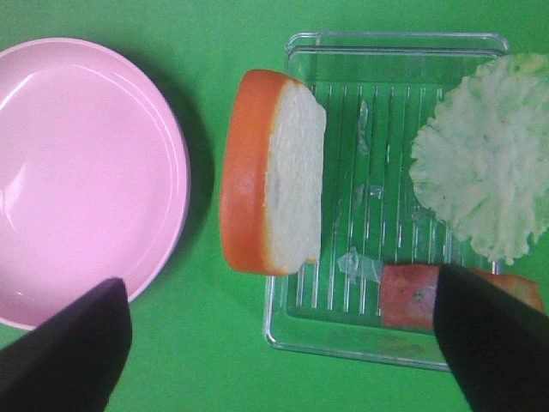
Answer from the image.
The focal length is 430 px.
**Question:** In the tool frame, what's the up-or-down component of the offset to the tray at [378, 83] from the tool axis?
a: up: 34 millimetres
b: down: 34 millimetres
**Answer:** a

